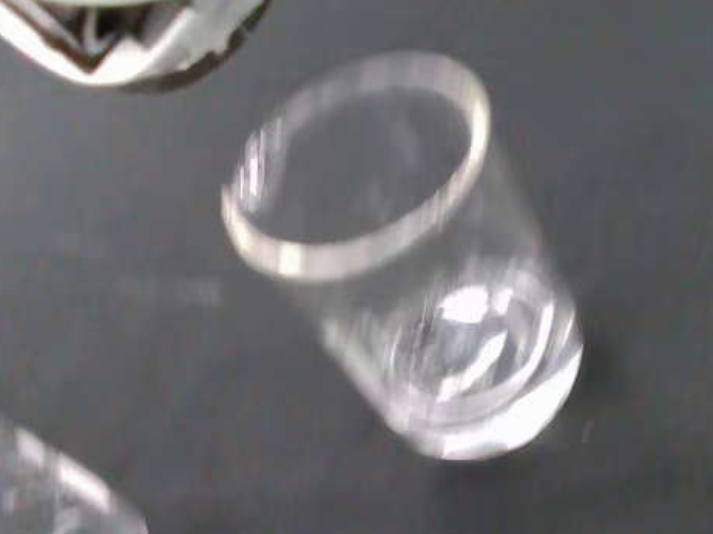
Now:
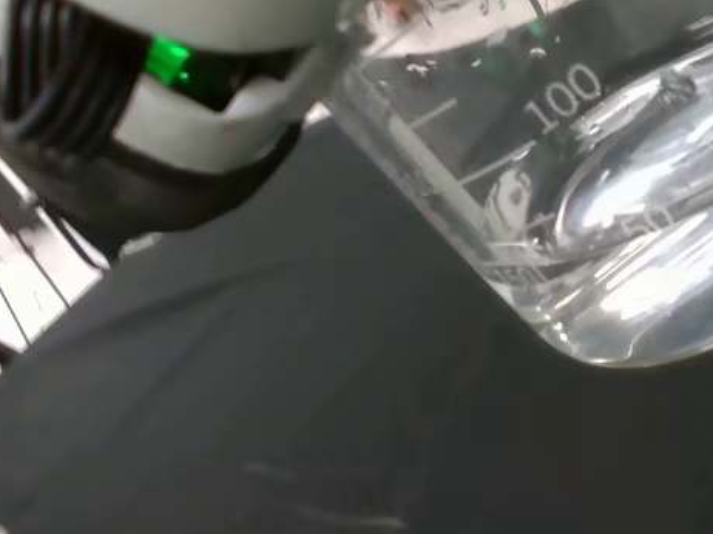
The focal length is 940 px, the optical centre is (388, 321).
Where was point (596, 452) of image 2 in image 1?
hidden
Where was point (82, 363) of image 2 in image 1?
out of view
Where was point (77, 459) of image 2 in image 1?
out of view
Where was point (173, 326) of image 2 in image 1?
out of view
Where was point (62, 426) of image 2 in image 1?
out of view
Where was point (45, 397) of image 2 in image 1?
out of view
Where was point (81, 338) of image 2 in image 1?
out of view
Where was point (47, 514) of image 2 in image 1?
out of view
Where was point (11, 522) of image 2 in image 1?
out of view
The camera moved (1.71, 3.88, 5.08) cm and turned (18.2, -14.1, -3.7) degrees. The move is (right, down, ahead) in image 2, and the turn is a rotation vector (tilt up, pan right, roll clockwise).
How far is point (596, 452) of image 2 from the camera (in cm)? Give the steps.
Match in image 1: hidden, so can't triangulate
Depth: about 28.7 cm
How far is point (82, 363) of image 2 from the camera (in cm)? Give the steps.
Match in image 1: out of view, so can't triangulate
Depth: about 62.9 cm
